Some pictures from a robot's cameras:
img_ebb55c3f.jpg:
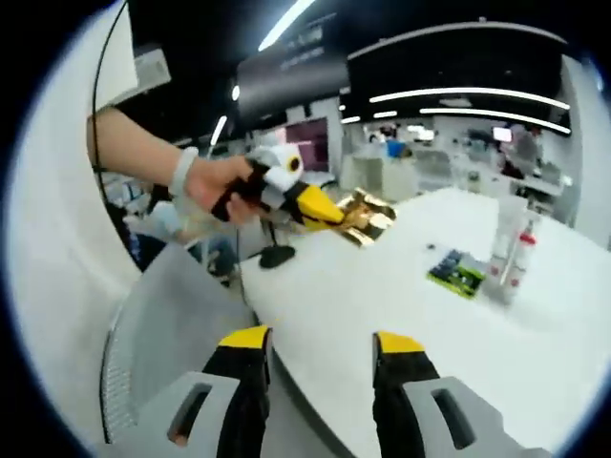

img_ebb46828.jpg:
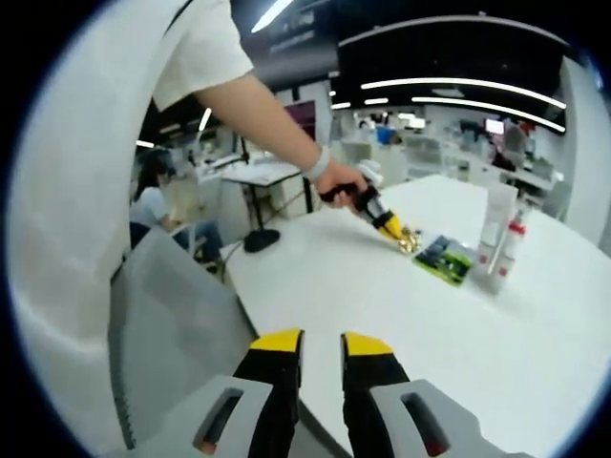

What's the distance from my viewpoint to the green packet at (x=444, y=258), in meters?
0.36
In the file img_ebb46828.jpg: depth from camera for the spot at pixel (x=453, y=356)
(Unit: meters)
0.19
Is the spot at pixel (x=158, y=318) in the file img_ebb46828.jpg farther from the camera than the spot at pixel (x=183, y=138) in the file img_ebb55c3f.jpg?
no
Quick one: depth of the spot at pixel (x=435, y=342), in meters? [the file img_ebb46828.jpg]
0.22
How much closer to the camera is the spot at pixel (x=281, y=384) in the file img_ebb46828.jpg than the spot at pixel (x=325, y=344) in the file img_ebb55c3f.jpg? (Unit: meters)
0.20
